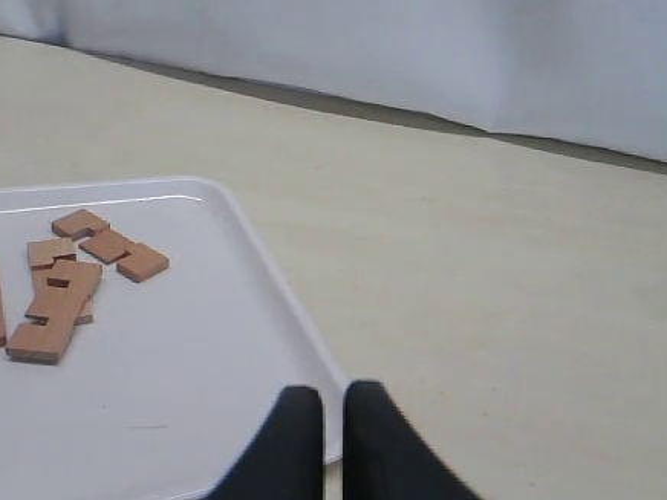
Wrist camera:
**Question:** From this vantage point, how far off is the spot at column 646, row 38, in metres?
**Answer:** 0.593

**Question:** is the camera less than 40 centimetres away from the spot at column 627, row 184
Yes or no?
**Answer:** No.

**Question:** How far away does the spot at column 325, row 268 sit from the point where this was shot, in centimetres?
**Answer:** 47.6

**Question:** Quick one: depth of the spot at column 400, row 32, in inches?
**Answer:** 24.7

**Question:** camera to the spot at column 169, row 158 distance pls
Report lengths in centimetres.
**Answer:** 56.3

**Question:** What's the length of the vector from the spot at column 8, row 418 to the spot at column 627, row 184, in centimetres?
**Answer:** 52.2

